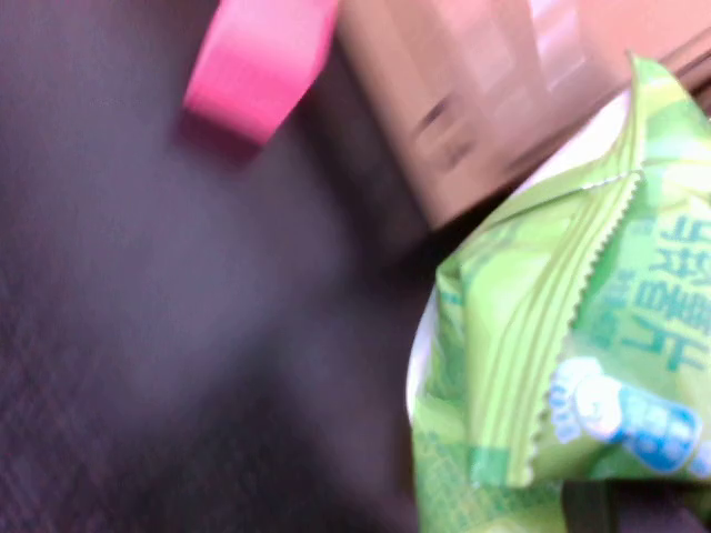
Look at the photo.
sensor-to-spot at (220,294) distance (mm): 239
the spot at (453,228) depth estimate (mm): 307
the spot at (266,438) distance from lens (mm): 236
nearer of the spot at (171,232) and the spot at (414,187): spot at (171,232)
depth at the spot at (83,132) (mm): 227
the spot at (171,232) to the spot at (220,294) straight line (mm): 27
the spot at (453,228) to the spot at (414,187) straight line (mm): 27
